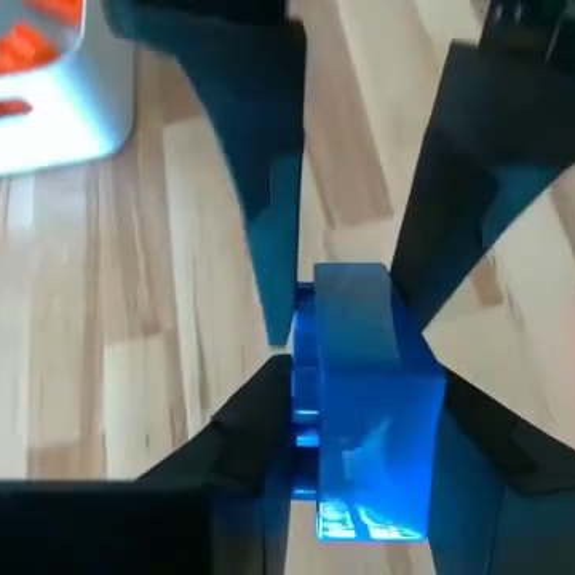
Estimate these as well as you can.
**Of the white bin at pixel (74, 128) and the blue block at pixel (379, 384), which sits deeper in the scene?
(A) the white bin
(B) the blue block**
A

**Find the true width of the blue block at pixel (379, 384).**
0.7 inches

